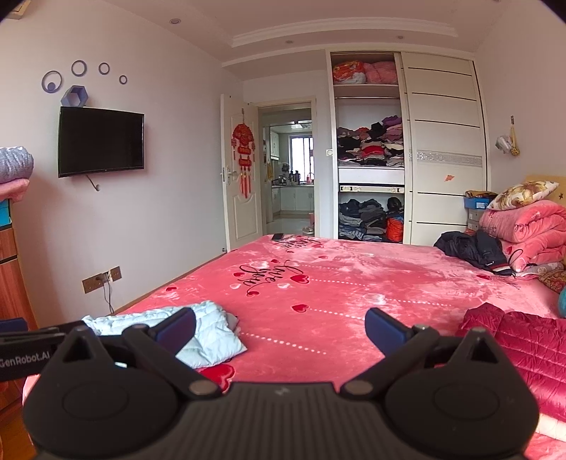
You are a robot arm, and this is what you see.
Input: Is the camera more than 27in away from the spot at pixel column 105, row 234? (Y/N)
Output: Y
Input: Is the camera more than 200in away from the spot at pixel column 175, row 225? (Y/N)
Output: N
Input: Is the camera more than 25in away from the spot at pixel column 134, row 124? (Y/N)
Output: Y
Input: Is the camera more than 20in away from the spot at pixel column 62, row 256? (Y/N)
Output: Y
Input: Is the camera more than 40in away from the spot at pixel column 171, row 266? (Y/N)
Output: Y
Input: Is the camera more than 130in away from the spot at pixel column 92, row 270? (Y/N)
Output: N
